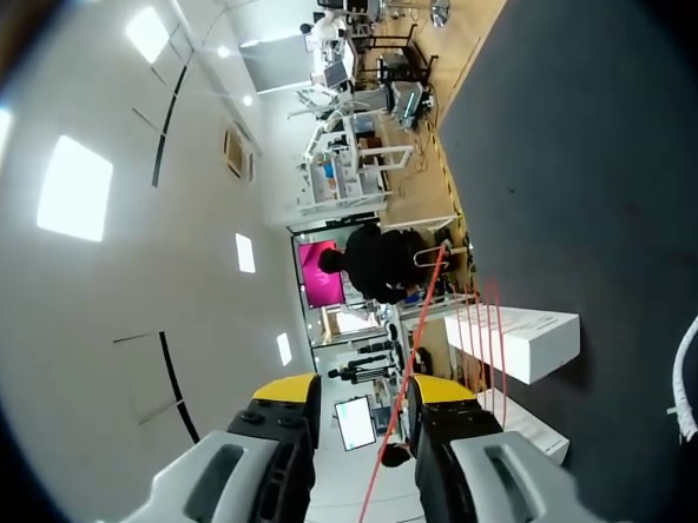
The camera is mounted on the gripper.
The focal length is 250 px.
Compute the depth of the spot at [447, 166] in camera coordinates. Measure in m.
I'd say 2.063 m.
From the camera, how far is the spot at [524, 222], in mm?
I'd say 333 mm.
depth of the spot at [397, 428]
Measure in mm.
Maybe 2148 mm.
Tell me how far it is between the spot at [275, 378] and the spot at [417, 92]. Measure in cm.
My estimate is 456.4 cm.
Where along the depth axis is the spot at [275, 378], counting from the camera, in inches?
Maybe 151.5 in.
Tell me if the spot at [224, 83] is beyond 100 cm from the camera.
yes
